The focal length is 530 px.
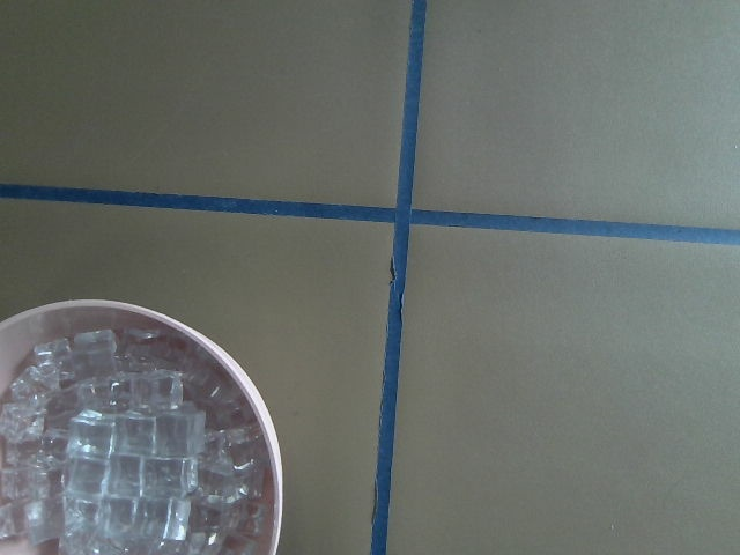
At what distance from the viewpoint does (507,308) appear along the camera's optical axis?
0.36 m

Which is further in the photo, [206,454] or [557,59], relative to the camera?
[557,59]

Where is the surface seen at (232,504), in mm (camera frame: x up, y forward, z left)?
(-133, 310, 80)

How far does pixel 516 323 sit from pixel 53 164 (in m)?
0.34

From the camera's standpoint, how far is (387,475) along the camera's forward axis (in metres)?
0.36

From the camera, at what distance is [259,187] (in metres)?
0.37

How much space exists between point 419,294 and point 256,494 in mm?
161

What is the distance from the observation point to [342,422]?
0.36 meters

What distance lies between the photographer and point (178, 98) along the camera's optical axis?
379mm

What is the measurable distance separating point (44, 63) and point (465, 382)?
1.235 ft

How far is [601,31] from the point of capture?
0.37 meters

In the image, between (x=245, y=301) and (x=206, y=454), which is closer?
(x=206, y=454)

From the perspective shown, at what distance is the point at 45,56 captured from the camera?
386mm

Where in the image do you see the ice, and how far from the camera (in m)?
(117, 464), 0.309 m

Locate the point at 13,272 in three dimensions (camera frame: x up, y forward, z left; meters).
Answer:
(0.002, 0.379, 0.255)

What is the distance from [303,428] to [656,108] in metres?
0.33

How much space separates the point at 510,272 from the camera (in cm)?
36.3
